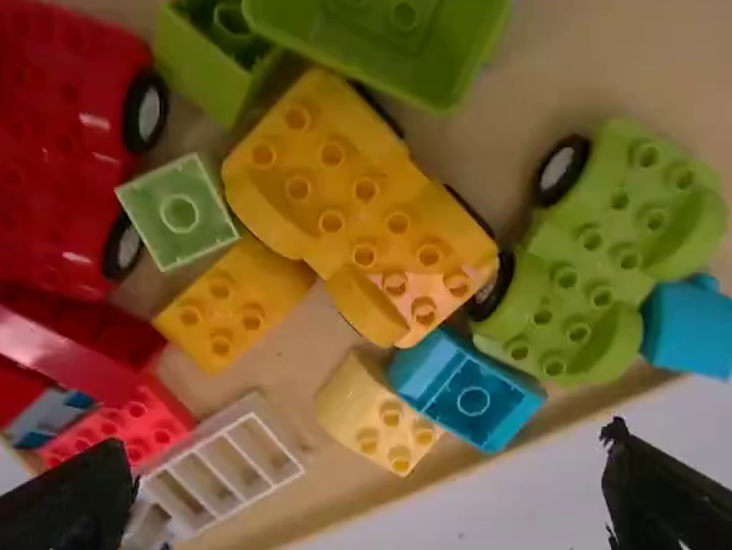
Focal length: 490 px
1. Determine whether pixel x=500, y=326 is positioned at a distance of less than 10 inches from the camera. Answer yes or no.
yes
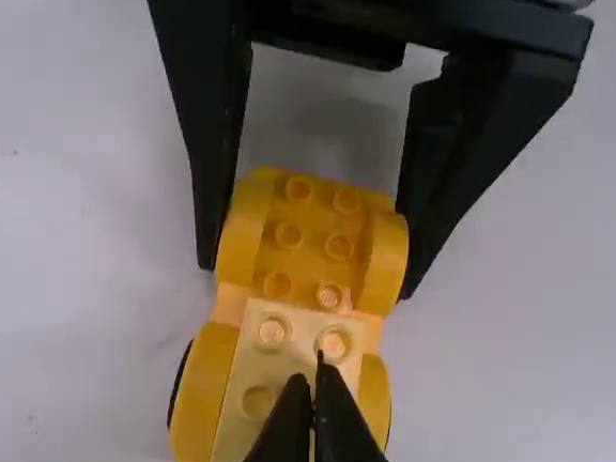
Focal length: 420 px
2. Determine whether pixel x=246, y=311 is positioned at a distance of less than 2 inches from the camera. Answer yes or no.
no
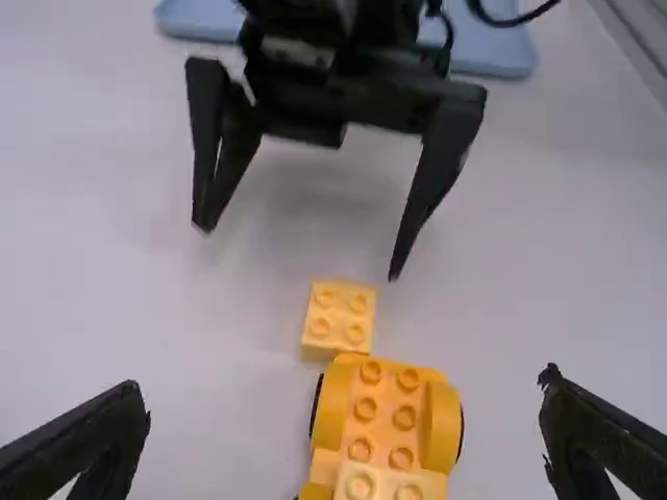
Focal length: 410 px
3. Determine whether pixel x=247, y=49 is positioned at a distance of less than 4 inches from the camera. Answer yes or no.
no
